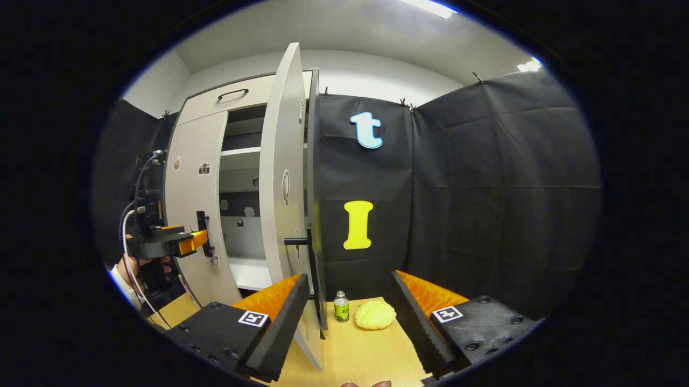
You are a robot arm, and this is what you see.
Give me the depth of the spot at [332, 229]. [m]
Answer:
Estimated at 0.879 m.
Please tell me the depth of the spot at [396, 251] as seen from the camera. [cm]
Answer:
The depth is 95.2 cm.
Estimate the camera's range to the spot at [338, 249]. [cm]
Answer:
I'd estimate 88.9 cm.
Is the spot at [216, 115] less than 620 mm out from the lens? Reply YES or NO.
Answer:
YES
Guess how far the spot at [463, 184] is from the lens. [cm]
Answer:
About 66.1 cm.
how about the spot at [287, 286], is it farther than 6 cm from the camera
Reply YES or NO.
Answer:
YES
